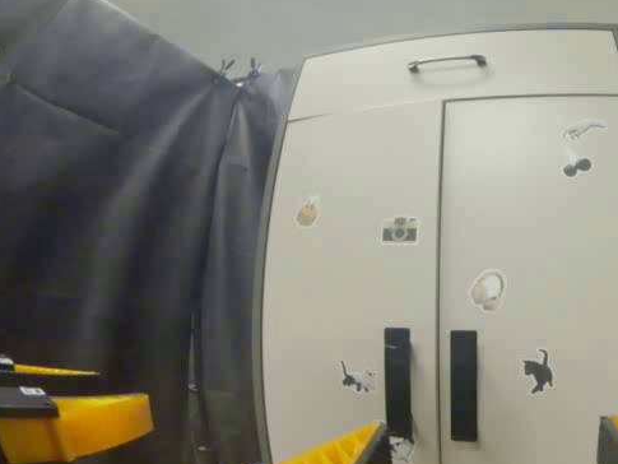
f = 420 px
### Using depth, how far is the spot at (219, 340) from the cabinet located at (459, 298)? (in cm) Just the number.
66.5

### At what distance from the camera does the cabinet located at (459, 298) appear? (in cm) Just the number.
41.2

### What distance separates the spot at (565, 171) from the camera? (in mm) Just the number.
396

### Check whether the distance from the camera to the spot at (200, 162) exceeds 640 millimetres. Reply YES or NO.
YES

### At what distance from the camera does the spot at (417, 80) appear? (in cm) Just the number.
55.1

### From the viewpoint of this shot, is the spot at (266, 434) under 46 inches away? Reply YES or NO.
YES

